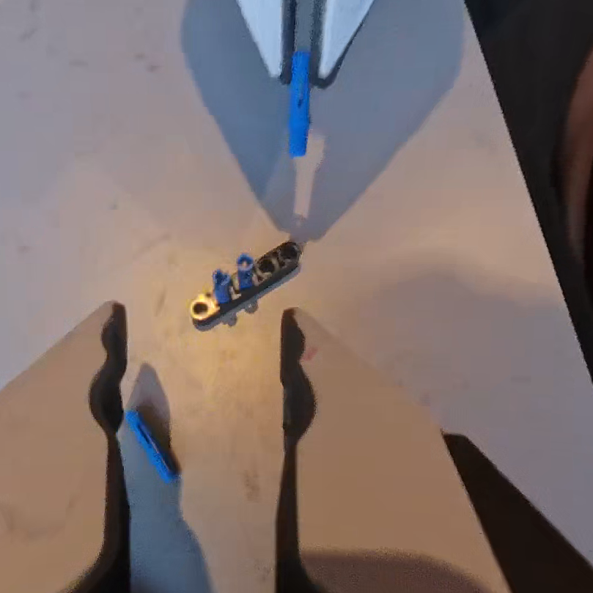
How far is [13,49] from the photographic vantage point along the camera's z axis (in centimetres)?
20.7

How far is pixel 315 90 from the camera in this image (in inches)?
8.38

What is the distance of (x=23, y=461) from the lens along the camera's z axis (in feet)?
0.260

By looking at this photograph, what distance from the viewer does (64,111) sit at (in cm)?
20.2

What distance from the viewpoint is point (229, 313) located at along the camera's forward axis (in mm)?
187

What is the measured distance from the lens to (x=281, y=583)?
74 mm
